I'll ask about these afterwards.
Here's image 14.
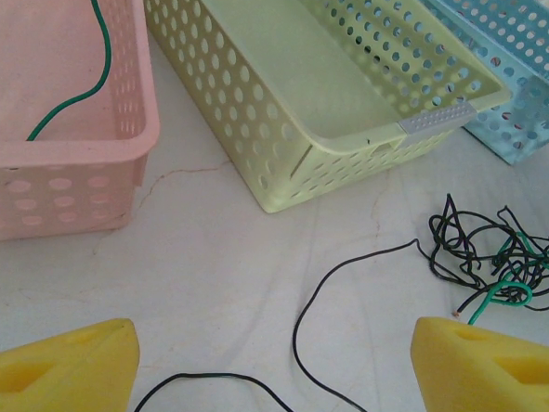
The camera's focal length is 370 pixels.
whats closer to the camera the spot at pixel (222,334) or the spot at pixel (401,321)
The spot at pixel (222,334)
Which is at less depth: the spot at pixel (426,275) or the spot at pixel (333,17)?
The spot at pixel (426,275)
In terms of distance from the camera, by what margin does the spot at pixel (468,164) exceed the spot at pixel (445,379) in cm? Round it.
28 centimeters
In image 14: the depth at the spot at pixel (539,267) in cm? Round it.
27 centimeters
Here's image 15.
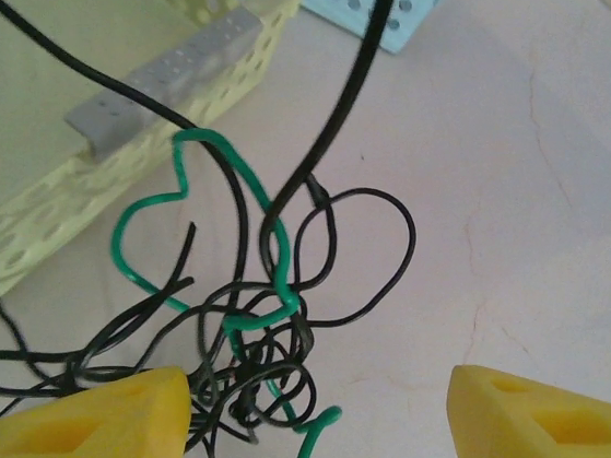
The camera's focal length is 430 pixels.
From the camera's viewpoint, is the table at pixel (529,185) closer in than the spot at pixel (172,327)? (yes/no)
No
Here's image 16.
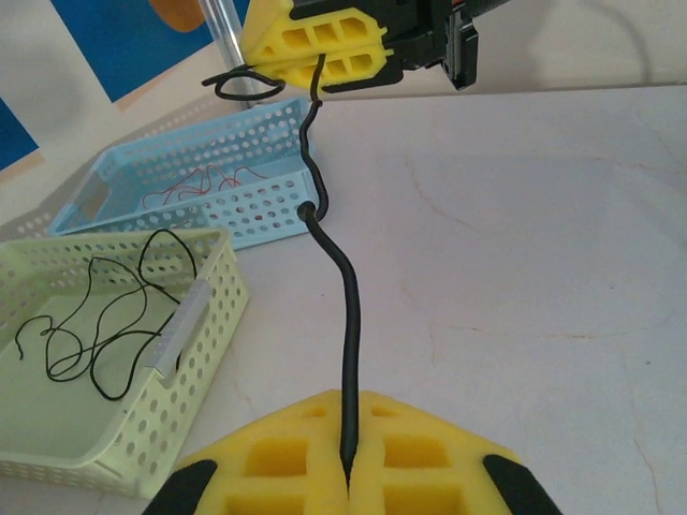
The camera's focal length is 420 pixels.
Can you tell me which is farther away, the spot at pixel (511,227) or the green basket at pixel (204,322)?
The spot at pixel (511,227)
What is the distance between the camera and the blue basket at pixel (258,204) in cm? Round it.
44 centimeters
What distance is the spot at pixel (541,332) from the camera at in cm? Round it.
32 centimeters
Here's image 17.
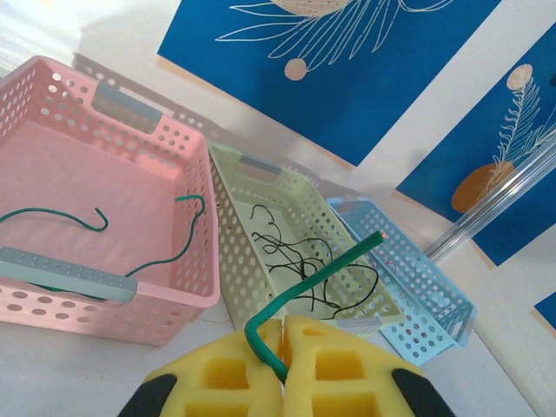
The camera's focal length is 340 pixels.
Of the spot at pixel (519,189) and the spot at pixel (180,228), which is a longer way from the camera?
The spot at pixel (519,189)
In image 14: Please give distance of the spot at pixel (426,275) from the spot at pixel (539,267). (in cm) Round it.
9 centimeters
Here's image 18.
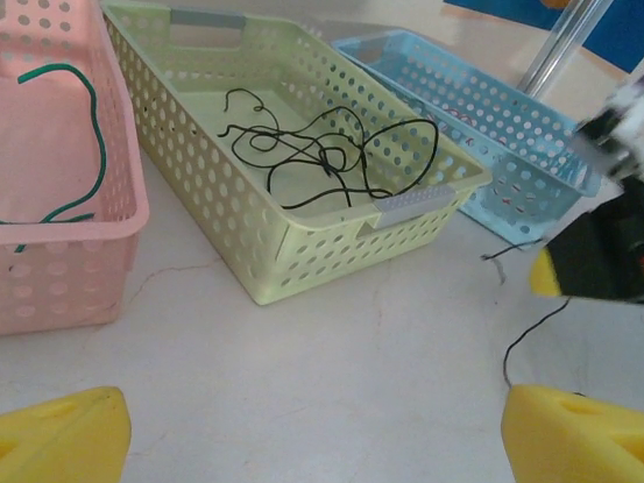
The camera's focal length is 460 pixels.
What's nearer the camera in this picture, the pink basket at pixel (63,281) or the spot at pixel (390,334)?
The pink basket at pixel (63,281)
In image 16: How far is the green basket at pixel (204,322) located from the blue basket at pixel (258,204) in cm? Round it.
15 centimeters
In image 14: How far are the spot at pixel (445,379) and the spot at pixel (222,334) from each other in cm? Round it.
13 centimeters
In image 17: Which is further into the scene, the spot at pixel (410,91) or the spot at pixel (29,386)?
The spot at pixel (410,91)
